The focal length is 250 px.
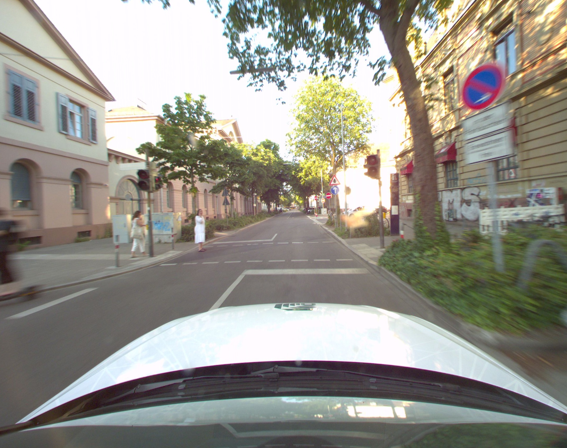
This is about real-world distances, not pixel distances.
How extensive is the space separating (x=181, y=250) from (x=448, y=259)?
9.71 meters

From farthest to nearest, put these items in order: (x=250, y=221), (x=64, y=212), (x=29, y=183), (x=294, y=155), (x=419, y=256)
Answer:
(x=250, y=221), (x=294, y=155), (x=64, y=212), (x=29, y=183), (x=419, y=256)

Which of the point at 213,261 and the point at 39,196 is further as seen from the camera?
the point at 39,196

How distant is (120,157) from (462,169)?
20.6 m

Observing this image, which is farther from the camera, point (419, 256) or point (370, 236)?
point (370, 236)

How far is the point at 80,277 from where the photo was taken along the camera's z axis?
6517mm

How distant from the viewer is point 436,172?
4869 millimetres

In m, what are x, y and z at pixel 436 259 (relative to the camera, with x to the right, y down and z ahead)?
(2.61, 0.59, 4.22)

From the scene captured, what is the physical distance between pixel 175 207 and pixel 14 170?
1333 centimetres

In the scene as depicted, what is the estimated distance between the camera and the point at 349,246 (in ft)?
32.0

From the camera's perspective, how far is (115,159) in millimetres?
16978

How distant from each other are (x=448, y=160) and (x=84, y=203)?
20.5 m

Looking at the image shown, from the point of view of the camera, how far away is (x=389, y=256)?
5895mm

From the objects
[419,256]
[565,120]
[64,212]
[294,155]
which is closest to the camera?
[419,256]

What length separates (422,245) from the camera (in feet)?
16.2

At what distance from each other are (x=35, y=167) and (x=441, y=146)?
2049 centimetres

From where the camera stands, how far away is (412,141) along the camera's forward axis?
495 centimetres

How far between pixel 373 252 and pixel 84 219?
1537 centimetres

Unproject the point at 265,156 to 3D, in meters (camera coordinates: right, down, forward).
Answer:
(-2.41, -9.37, 34.83)

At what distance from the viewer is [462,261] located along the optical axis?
12.3 ft

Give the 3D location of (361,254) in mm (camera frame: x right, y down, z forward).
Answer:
(2471, 948, 7932)

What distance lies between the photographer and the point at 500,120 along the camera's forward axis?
298 centimetres

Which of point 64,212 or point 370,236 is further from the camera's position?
point 64,212
